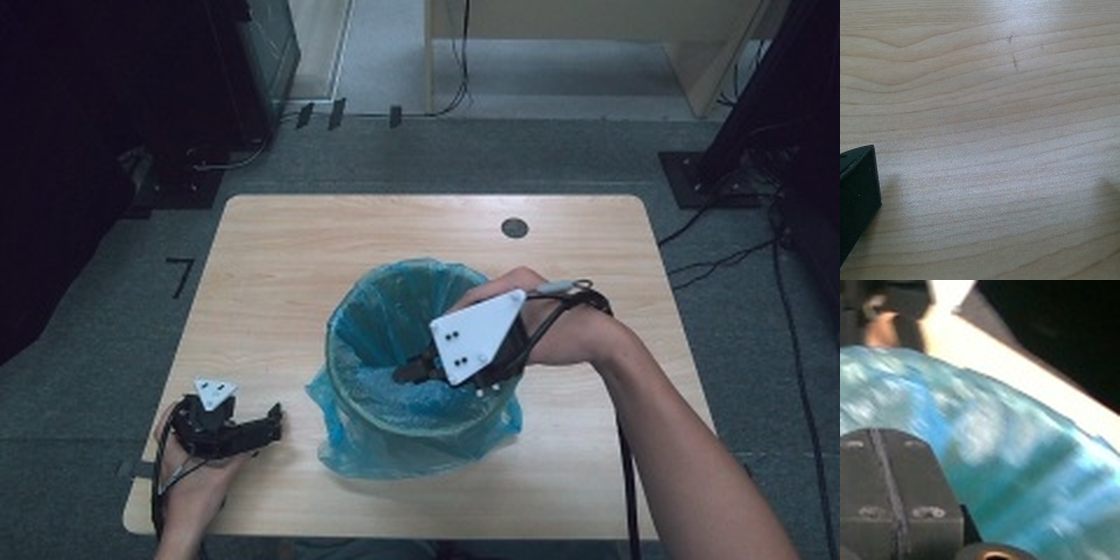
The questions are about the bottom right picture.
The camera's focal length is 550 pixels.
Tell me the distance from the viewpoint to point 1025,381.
53.5 cm
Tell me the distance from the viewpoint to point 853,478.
9.2 cm
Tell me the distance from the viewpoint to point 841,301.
33.4 cm
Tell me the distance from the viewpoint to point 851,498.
8.5 cm
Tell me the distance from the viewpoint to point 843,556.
7.2 cm
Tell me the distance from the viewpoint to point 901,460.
10.4 cm
